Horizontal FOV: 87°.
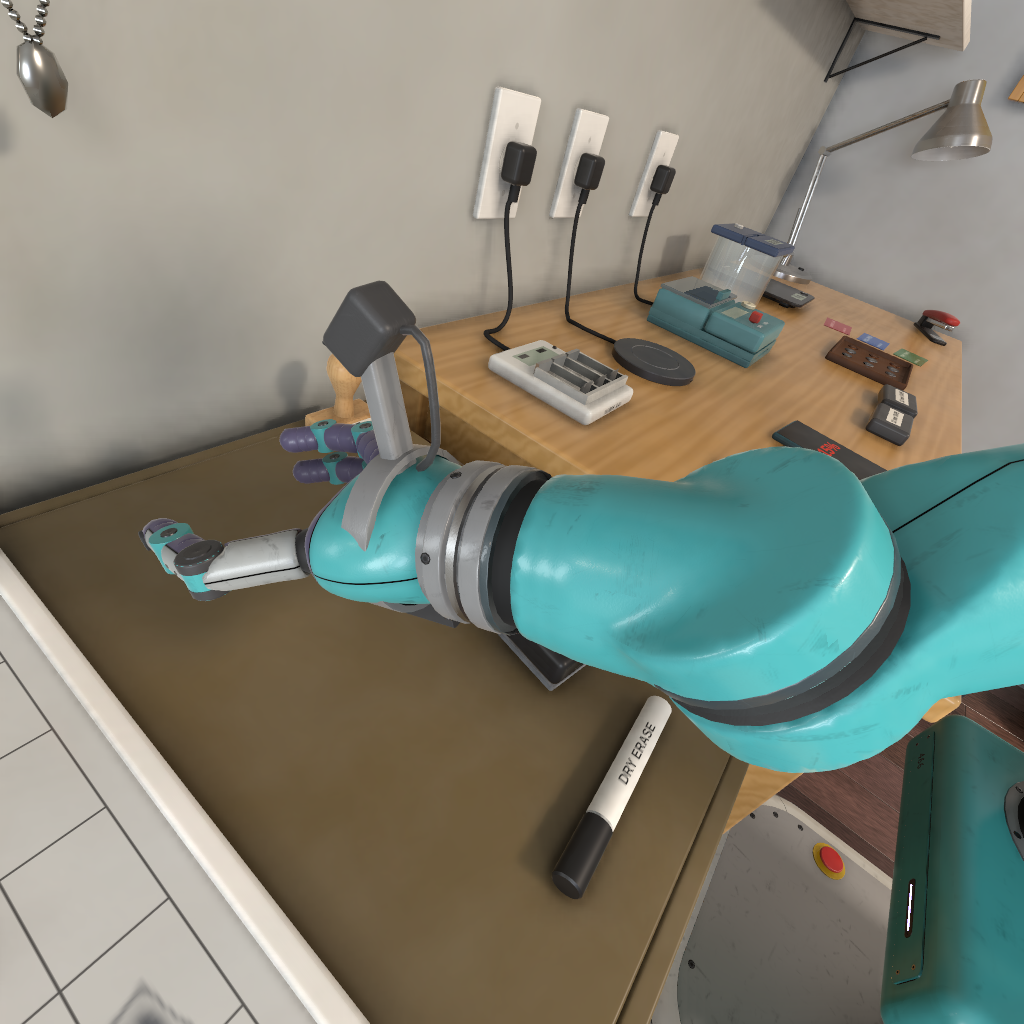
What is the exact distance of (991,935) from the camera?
37.0 cm

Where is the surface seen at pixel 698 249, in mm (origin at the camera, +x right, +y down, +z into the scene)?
(411, -578, 1175)

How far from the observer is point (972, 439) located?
4.702 ft

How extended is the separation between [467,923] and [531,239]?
0.691 metres

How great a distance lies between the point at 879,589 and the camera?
117 millimetres

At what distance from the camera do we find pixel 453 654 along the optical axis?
0.341 meters

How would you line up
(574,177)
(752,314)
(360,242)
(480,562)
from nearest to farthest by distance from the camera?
(480,562) < (360,242) < (574,177) < (752,314)

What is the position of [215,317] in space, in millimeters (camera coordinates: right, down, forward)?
(-231, -151, 415)

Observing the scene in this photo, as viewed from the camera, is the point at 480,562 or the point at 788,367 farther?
the point at 788,367

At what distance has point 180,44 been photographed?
0.311 m

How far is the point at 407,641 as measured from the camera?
0.340m

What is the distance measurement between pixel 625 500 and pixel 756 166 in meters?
1.370

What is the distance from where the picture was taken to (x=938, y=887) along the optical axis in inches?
15.80

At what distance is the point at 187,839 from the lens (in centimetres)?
22.6

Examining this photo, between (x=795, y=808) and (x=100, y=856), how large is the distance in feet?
3.062

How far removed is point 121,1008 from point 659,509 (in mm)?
252

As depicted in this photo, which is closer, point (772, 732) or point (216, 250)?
point (772, 732)

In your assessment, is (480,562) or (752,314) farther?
(752,314)

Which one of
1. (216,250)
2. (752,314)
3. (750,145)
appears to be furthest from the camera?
(750,145)

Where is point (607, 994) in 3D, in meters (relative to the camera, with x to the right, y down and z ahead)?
(0.041, 0.209, 0.231)

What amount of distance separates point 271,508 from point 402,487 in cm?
25.4

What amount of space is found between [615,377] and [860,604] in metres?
0.484

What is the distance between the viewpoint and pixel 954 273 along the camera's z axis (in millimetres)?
1325
